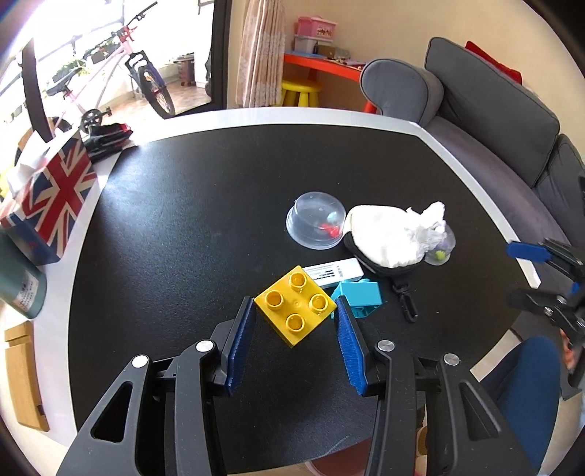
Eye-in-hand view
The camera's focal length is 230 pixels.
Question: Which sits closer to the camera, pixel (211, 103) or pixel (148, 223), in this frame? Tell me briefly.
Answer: Comparing pixel (211, 103) with pixel (148, 223), the nearer to the camera is pixel (148, 223).

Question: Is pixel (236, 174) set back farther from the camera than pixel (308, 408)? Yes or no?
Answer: Yes.

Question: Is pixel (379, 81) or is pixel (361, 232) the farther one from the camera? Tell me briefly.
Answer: As for pixel (379, 81) and pixel (361, 232), the farther away is pixel (379, 81).

